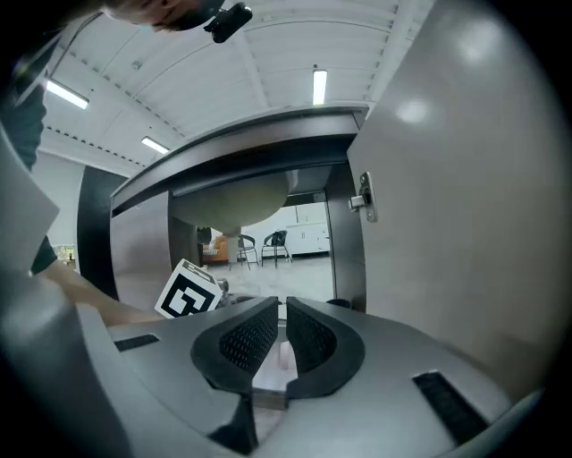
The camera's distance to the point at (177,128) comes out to 191 cm.
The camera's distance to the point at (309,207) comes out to 337 cm.
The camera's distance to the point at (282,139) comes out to 19 cm.
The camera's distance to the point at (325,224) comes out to 272 cm.
